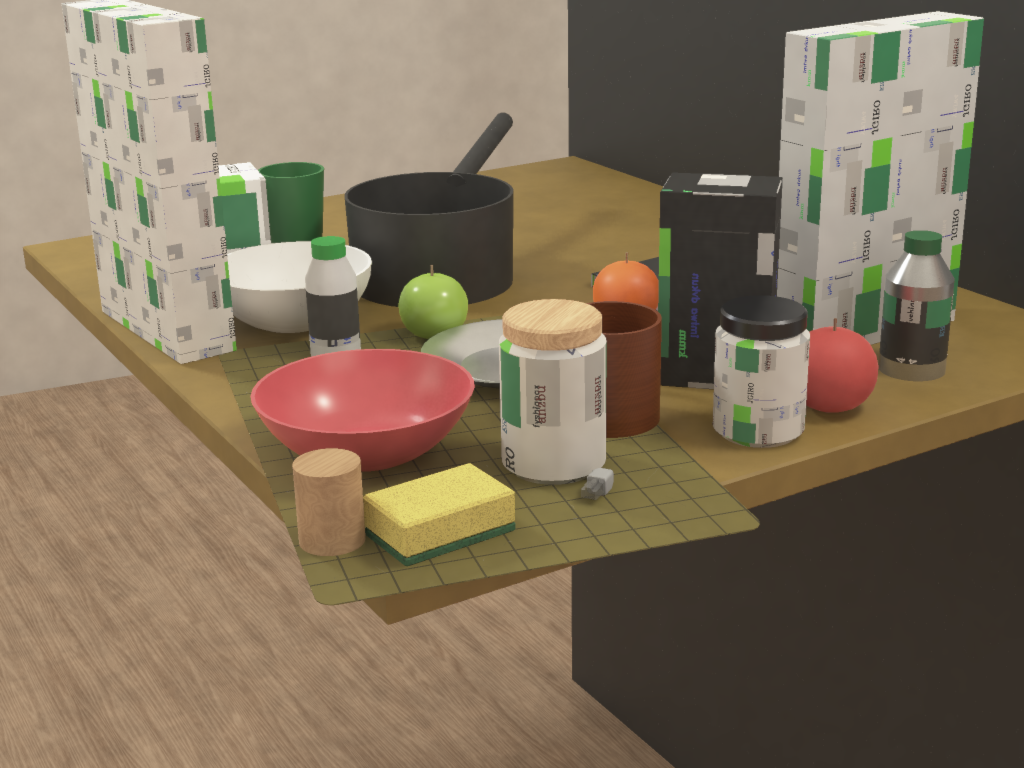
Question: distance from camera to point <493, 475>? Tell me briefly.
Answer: 1.08m, roughly.

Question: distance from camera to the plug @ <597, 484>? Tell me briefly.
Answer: 1.04m, roughly.

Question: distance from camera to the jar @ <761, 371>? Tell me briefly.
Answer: 1.09m, roughly.

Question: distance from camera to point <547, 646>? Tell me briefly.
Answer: 2.44m, roughly.

